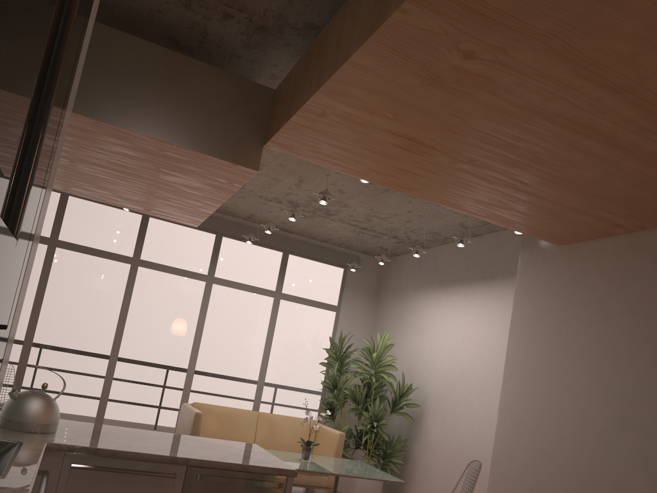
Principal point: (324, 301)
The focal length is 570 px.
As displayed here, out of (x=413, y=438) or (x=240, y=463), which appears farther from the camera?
(x=413, y=438)

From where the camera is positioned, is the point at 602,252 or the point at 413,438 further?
the point at 413,438

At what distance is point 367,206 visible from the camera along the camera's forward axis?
6.52 m

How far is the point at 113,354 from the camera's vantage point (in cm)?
740

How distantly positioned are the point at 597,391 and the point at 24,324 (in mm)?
6405

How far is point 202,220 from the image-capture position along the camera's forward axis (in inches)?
209

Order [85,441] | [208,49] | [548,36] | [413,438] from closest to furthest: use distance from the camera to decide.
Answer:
[548,36], [85,441], [208,49], [413,438]

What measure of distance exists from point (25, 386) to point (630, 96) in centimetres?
703

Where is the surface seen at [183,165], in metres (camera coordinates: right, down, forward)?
(-0.96, -0.92, 3.84)

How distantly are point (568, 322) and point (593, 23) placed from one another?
2.81 m

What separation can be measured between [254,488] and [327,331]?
5.82 m

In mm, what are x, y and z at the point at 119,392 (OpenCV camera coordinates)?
(-2686, 1189, 7404)

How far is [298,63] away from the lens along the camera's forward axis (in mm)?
3325

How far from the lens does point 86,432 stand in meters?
2.91

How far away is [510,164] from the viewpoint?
3289 millimetres

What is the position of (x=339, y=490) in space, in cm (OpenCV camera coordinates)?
(19, 239, 719)

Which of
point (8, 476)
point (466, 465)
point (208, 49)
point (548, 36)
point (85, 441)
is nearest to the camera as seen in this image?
point (8, 476)

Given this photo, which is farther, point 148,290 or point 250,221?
point 250,221

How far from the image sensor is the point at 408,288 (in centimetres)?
817

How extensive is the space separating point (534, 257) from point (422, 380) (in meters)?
2.86

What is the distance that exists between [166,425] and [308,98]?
5.77 m

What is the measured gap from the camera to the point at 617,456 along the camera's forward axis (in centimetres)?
378

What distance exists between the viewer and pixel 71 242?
23.8 ft
